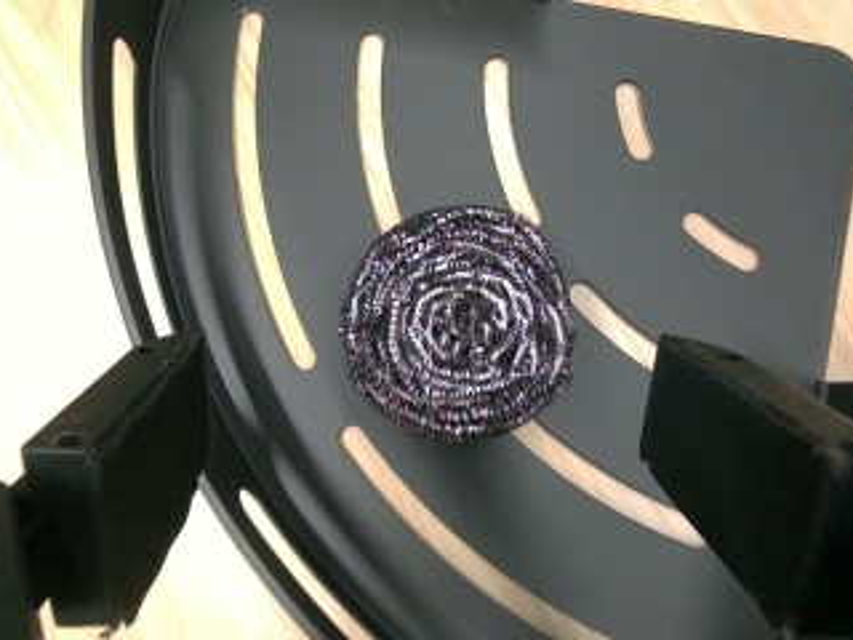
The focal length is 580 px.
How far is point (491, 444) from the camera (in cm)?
17.1
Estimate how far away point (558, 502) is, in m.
0.168
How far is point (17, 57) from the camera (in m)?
0.194
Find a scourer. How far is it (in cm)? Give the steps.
Location: (459, 321)
Edge pixels: (427, 211), (484, 436)
Size in the image = sqrt((484 - 427)^2 + (436 - 211)^2) = 232 px
Physical size ≈ 5.6 cm
Depth = focal length * physical size / size in the image = 580 * 5.6 / 232 = 14.0 cm
